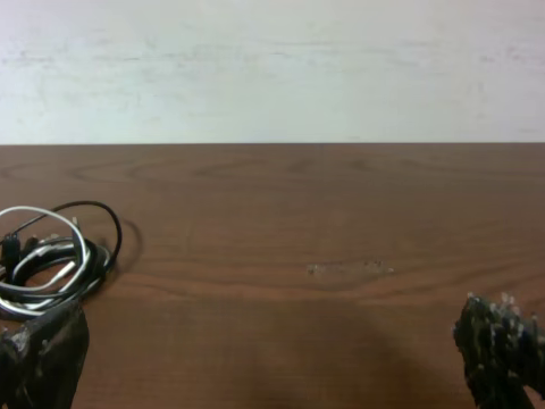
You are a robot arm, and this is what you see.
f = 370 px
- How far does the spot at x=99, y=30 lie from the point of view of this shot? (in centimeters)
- approximately 53.2 cm
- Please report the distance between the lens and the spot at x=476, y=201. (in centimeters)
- approximately 45.1 cm
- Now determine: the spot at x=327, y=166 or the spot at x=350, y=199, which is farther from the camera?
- the spot at x=327, y=166
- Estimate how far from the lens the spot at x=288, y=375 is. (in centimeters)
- approximately 26.4 cm
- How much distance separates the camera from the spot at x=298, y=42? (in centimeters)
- approximately 53.2 cm
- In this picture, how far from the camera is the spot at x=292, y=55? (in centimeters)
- approximately 54.1 cm
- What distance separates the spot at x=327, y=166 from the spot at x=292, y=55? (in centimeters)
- approximately 17.2 cm
